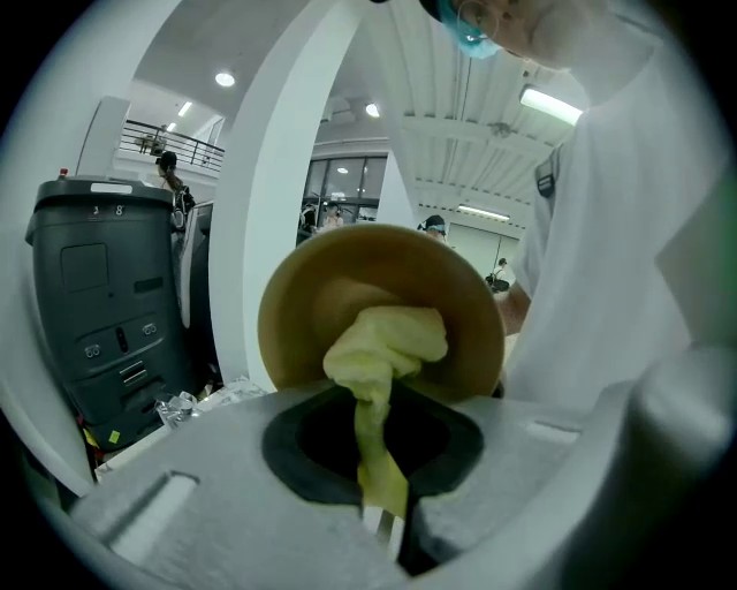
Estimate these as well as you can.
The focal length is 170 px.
- farther from lens, pixel (227, 221) or pixel (389, 348): pixel (227, 221)
- the bowl located at (311, 294) depth value: 3.6 in
- more remote of pixel (514, 217) and the pale yellow cloth located at (382, 346): pixel (514, 217)
- Euclidean distance the bowl located at (311, 294) to the pale yellow cloth located at (382, 346): 1.9 in
- camera proximity pixel (481, 244) vs pixel (225, 210): pixel (225, 210)
- lens-to-pixel (296, 282) distance: 3.3 in
- depth of pixel (513, 202): 108.8 in
